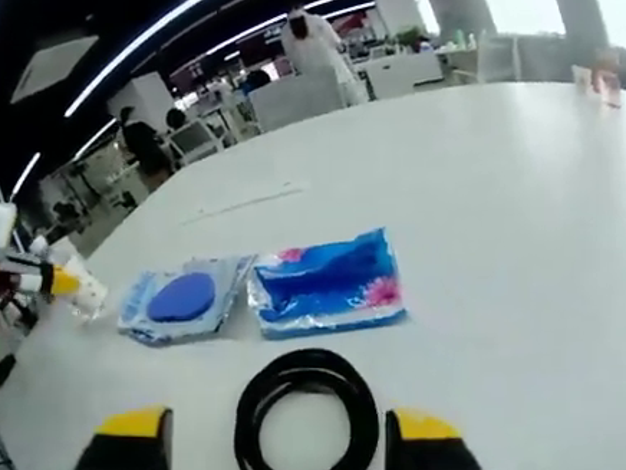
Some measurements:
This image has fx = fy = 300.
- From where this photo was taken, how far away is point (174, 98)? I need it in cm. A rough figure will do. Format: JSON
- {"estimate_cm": 518}
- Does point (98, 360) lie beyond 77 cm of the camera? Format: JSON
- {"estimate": false}
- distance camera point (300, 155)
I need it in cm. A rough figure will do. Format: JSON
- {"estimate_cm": 66}
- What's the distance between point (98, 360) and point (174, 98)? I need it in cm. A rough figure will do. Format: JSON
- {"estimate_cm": 620}
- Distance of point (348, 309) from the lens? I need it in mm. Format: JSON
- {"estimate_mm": 242}
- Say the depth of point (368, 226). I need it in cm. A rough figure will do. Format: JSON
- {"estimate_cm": 34}
